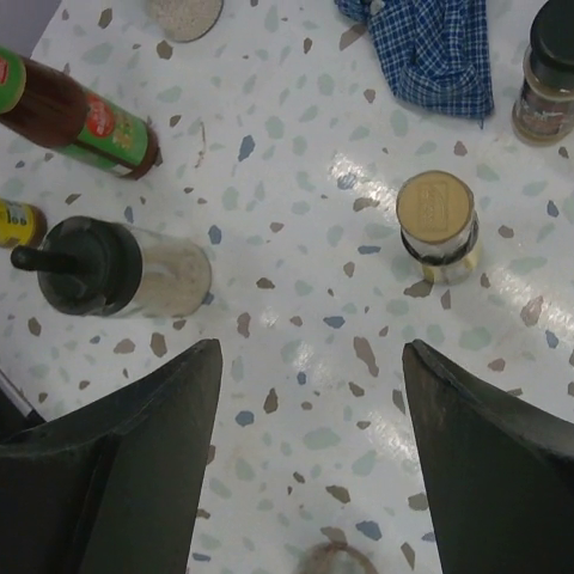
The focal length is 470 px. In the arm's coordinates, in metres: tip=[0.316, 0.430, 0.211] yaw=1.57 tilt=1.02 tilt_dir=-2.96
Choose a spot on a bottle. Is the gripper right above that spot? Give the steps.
Bottle: at (43, 104)
Where the gripper would land: (393, 350)
Error right in the image ≈ -0.198 m
Error up in the image ≈ 0.154 m
Image right, in the arm's axes = (cos(yaw), sin(yaw)) = (cos(1.57), sin(1.57)) = (0.001, 1.000)
Image up, in the arm's axes = (-sin(yaw), cos(yaw)) = (-1.000, 0.001)
Move = error right · image right + error up · image up = -0.198 · (0.001, 1.000) + 0.154 · (-1.000, 0.001) = (-0.154, -0.198) m
Target = tip + move = (0.316, 0.430) + (-0.154, -0.198) = (0.162, 0.232) m
Distance to move = √((-0.154)² + (-0.198)²) = 0.251 m
Lined up (within 0.02 m)? 0.251 ≥ 0.02, so no
